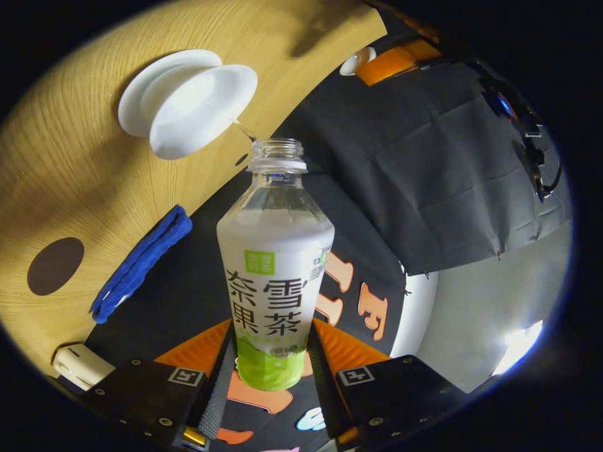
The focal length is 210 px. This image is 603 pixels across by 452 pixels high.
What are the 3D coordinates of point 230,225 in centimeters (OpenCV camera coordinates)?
(-2.8, 0.0, 7.8)

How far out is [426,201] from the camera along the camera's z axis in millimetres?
994

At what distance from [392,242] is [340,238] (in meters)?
0.562

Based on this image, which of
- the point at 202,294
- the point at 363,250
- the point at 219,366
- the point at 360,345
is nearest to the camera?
the point at 219,366

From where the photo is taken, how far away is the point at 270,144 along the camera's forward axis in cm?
8.5

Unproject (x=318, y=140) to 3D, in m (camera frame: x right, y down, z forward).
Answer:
(0.084, -0.404, 0.776)

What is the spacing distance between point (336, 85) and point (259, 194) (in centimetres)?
98.1

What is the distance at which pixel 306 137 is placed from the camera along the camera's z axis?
0.762m

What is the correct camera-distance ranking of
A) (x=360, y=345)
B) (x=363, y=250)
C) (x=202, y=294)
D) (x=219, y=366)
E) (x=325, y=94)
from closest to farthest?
(x=219, y=366)
(x=360, y=345)
(x=202, y=294)
(x=325, y=94)
(x=363, y=250)

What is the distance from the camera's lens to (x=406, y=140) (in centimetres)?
84.9

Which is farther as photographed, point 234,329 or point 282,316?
point 234,329

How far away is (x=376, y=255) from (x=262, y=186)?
1180 mm

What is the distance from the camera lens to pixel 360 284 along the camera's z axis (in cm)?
93.8

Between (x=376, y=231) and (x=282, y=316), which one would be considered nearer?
(x=282, y=316)

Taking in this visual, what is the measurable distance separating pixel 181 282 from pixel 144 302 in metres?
0.125

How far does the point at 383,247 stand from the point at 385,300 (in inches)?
15.07

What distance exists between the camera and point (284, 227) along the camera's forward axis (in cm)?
7.7

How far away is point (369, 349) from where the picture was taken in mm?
85

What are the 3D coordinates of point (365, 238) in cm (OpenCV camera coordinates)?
(35.9, 7.5, 109.4)

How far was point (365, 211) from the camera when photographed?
1.121 meters

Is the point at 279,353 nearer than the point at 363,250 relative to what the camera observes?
Yes

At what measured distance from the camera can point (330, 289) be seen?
0.770 meters

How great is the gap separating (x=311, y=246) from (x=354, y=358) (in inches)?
2.75
